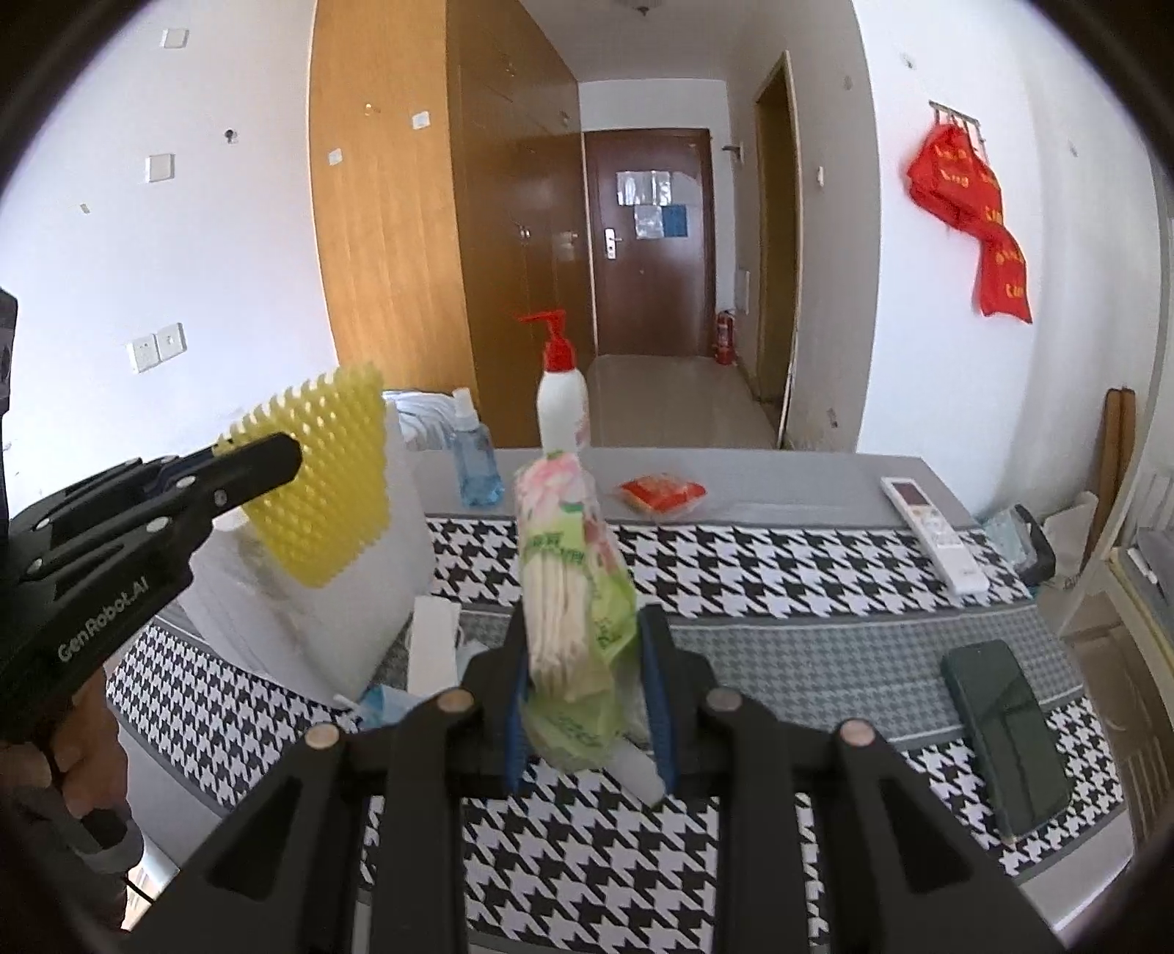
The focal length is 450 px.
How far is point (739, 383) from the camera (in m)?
3.06
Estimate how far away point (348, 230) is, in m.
1.21
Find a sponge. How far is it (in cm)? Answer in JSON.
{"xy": [332, 511], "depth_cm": 16.7}
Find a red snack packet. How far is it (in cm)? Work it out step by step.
Position in the image: (658, 494)
Endpoints: (623, 499), (704, 489)
Apparent size = sqrt((704 - 623)^2 + (499 - 489)^2) = 82 px
Actual size ≈ 8.2 cm
Distance = focal length * actual size / apparent size = 450 * 8.2 / 82 = 45.0 cm
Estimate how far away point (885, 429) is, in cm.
119.7
